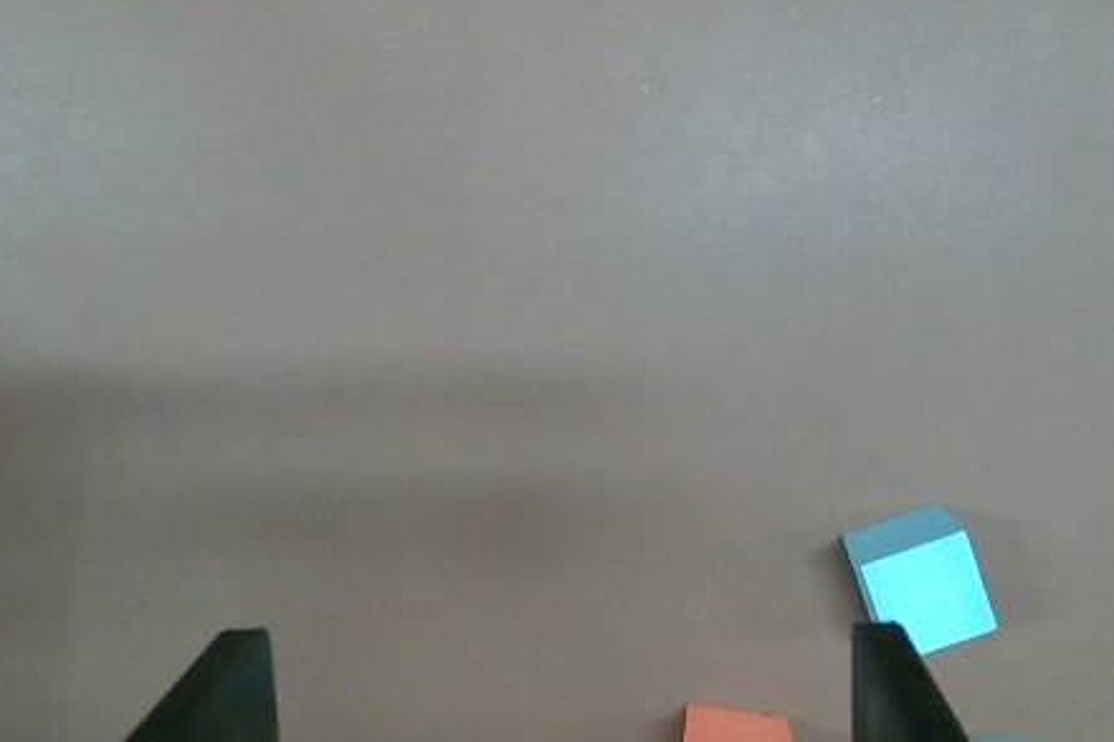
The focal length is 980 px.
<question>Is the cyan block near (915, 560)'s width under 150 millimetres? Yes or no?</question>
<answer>Yes</answer>
